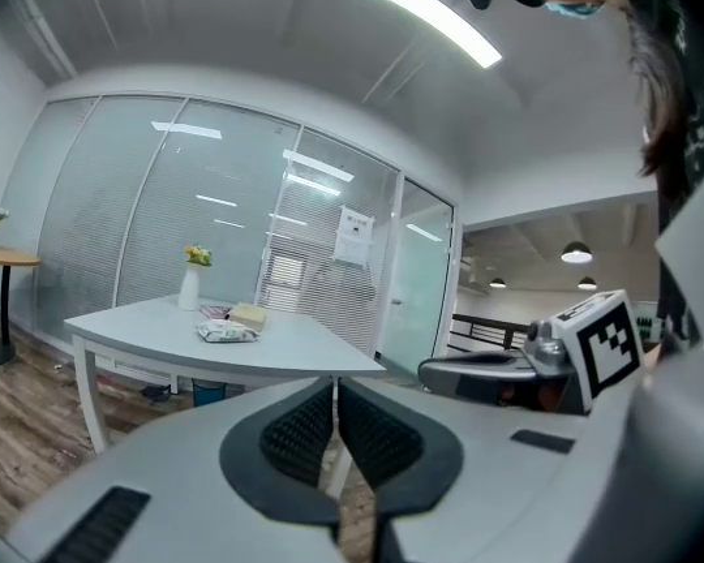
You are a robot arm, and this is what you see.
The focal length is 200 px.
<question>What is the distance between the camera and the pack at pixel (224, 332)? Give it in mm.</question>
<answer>540 mm</answer>
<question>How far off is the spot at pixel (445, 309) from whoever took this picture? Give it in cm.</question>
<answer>232.7 cm</answer>
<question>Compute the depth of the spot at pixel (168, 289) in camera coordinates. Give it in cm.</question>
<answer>107.3 cm</answer>
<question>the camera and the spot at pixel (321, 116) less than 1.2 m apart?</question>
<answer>no</answer>
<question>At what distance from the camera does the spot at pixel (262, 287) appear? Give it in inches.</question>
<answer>54.6 in</answer>
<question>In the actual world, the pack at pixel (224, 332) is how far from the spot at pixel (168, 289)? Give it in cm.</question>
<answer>105.5 cm</answer>
